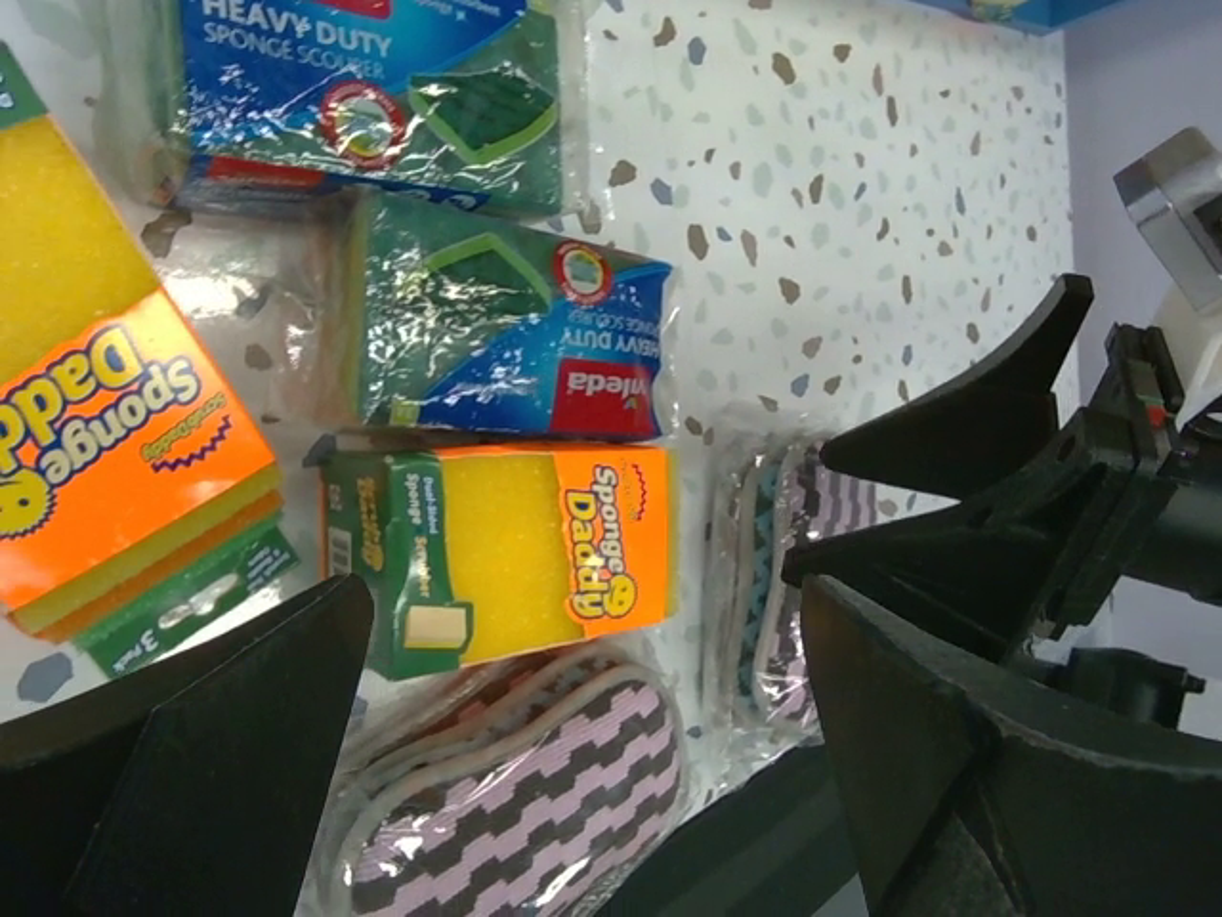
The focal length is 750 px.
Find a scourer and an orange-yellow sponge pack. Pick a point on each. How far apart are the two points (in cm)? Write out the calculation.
Scourer: at (493, 553), depth ≈ 25.1 cm
Orange-yellow sponge pack: at (134, 453), depth ≈ 18.3 cm
Offset in the image plane ≈ 8.4 cm
Depth offset = 25.1 − 18.3 = 6.8 cm
Total distance = √(offset in the image plane² + depth offset²) = √(8.4² + 6.8²) = 10.8 cm
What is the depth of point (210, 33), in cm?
19.2
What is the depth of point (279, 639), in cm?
10.8
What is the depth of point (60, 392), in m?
0.174
